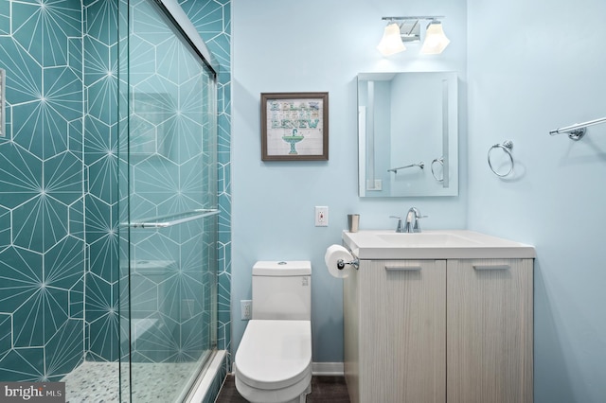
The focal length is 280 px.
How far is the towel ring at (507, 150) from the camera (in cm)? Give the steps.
Opposite edges: (504, 141), (504, 177)
True span ≈ 18.4 cm
Apparent span = 177 - 141 = 36 px
Distance = focal length · true span / apparent span = 280 · 18.4 / 36 = 143.1 cm
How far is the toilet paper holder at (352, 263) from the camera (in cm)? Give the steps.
Opposite edges: (336, 264), (359, 264)
True span ≈ 11.2 cm
Apparent span = 359 - 336 = 23 px
Distance = focal length · true span / apparent span = 280 · 11.2 / 23 = 136.3 cm
